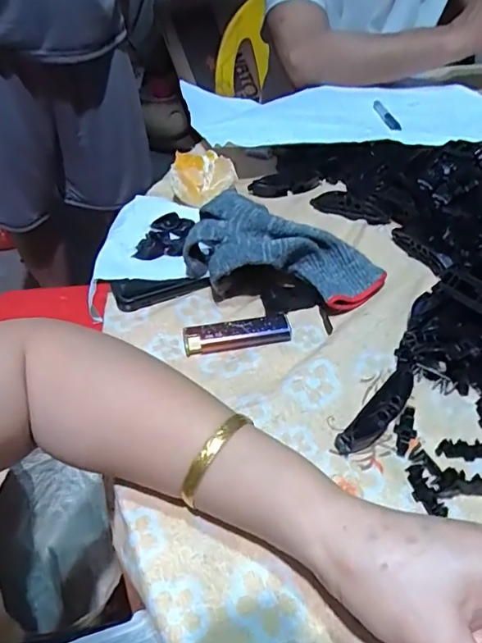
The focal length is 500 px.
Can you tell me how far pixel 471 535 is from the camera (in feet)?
0.670

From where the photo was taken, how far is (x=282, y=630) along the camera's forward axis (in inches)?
9.37

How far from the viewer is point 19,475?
24.40 inches

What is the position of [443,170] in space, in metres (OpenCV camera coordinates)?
(0.195, -0.146, 0.479)

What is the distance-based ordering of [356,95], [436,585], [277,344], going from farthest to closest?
[356,95], [277,344], [436,585]

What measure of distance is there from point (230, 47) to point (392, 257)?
1219 mm

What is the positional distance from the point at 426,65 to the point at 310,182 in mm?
393

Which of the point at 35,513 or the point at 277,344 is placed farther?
the point at 35,513

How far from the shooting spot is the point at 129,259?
43.3cm

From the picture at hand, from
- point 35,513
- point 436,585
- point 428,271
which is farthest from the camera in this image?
point 35,513

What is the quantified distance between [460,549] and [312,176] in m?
0.416

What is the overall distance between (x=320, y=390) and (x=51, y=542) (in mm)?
508

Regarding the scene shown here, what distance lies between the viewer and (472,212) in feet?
1.403

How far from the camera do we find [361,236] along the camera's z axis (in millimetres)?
472

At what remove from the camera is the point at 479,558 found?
0.649 ft

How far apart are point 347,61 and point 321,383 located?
0.646 m

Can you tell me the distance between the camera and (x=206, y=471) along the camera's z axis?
0.796 ft

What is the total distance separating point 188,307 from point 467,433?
0.729ft

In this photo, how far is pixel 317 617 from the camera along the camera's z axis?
24.3cm

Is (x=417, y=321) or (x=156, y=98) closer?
(x=417, y=321)

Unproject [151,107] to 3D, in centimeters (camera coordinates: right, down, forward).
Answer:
(-45.7, -109.2, 253.4)

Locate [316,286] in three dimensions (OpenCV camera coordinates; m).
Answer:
(0.060, -0.028, 0.394)

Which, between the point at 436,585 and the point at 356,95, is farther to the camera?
the point at 356,95
